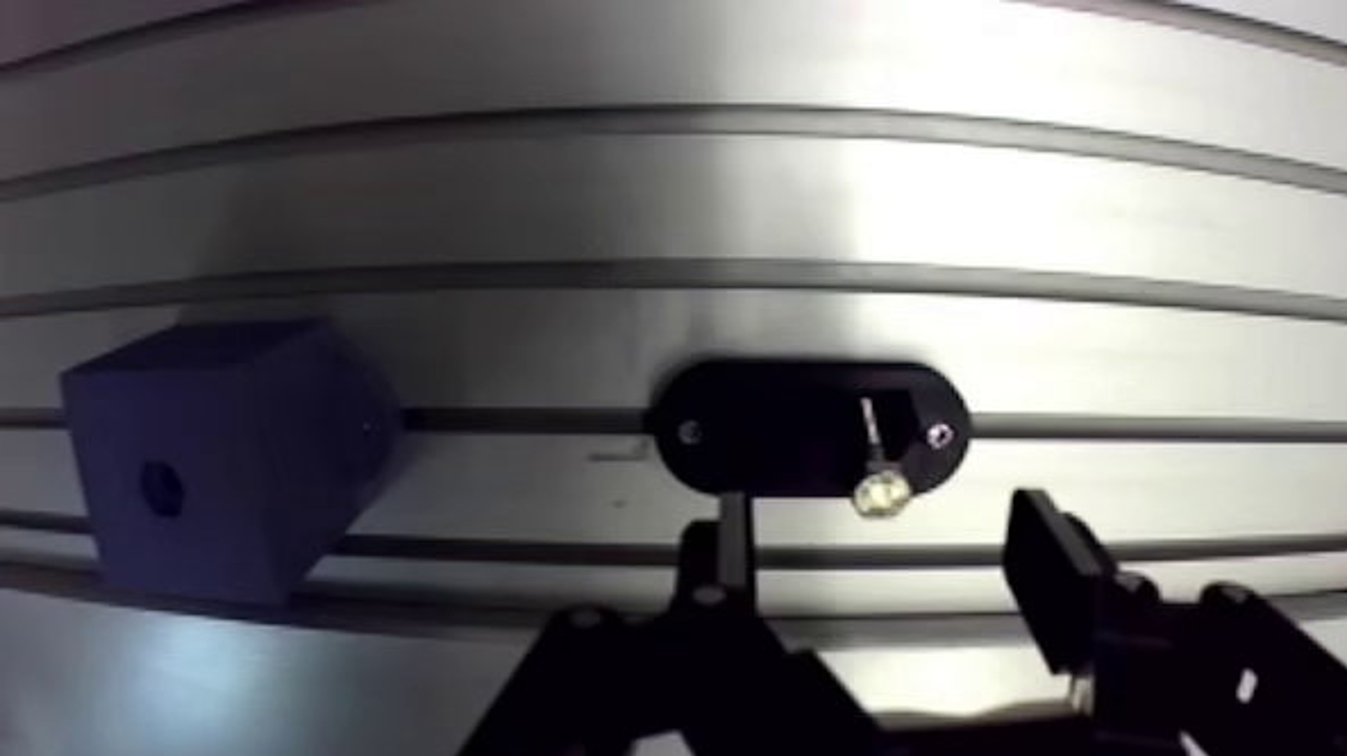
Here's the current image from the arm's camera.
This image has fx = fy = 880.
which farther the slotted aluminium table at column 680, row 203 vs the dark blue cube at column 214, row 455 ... slotted aluminium table
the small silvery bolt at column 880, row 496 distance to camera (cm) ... 25
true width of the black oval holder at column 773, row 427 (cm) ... 4
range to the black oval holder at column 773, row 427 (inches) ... 11
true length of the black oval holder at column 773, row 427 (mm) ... 105
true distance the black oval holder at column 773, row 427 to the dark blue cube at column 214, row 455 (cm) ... 17
